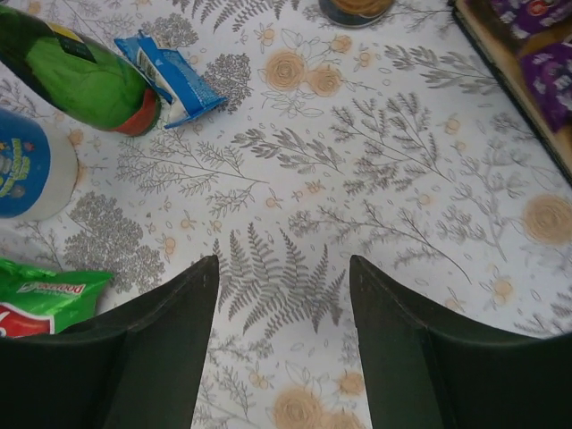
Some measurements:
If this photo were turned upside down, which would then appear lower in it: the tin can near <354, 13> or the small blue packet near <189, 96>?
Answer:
The tin can.
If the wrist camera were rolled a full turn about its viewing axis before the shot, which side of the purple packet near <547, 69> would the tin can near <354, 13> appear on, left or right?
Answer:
Left.
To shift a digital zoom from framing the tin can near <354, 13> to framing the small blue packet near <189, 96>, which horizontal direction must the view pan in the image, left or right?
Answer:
Left.
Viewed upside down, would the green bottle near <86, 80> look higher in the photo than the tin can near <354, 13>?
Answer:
Yes.
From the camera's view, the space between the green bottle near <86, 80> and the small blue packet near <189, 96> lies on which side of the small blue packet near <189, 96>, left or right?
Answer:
Left.
